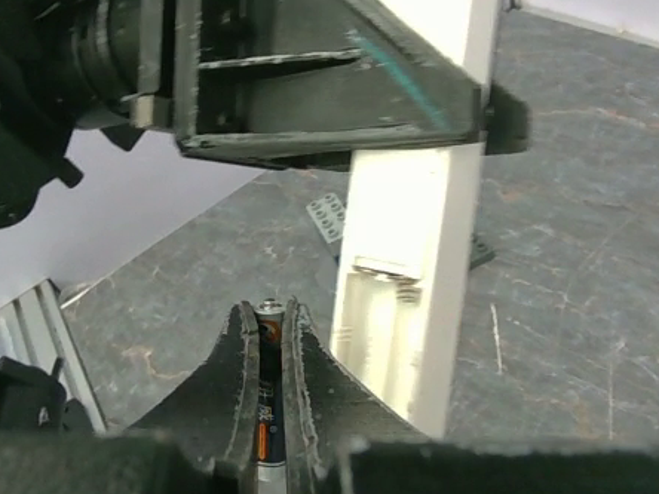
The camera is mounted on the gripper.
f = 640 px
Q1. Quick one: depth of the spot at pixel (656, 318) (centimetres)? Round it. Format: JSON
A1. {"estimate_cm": 51}

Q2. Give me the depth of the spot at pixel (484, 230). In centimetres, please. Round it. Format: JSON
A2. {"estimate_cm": 62}

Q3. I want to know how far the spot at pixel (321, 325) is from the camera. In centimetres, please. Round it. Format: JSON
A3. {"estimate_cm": 59}

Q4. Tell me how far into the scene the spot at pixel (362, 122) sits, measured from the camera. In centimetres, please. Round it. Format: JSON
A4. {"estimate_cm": 17}

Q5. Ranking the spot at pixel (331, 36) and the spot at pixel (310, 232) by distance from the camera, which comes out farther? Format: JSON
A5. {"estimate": "spot at pixel (310, 232)"}

